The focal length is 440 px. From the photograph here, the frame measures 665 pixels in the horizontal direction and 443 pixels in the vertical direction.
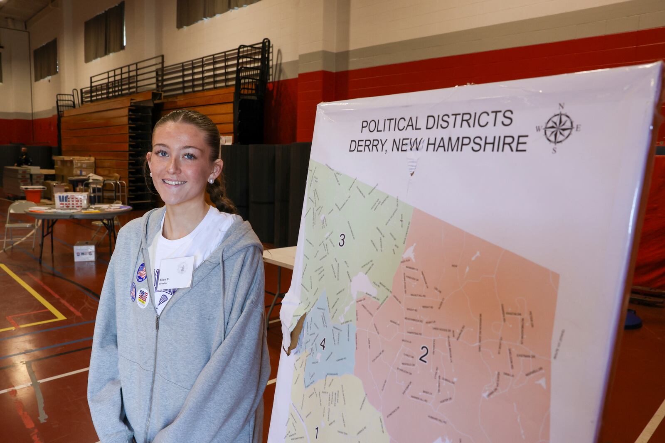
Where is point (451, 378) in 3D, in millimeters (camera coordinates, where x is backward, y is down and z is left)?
(-1004, 356, -269)

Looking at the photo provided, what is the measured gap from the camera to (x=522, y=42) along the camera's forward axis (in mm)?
5789

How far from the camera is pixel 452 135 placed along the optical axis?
1054mm

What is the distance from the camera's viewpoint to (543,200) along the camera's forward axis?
881mm

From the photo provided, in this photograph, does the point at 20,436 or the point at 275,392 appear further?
the point at 20,436

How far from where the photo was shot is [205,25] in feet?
34.2

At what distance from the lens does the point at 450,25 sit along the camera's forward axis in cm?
643

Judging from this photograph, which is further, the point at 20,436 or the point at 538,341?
the point at 20,436

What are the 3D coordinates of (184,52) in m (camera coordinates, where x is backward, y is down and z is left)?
(-11.18, -4.25, 3.72)

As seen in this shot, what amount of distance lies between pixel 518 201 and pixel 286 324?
34.0 inches

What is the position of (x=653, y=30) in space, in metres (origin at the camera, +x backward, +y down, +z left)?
(-4.82, -2.08, -3.49)

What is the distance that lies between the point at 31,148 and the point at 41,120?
2.07 metres

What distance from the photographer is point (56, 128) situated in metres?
19.0

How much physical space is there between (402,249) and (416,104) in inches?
14.8

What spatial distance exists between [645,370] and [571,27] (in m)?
4.05

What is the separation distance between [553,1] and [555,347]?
5.96 metres

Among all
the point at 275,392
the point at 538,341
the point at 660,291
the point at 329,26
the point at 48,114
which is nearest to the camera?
the point at 538,341

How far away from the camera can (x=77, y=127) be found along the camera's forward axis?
16.0 metres

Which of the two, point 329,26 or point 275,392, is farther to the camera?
point 329,26

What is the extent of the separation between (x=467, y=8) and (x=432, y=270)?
627 cm

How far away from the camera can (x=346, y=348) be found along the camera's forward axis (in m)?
1.28

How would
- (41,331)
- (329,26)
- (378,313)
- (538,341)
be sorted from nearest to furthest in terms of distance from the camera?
(538,341) → (378,313) → (41,331) → (329,26)

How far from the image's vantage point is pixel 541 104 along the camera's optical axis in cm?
90
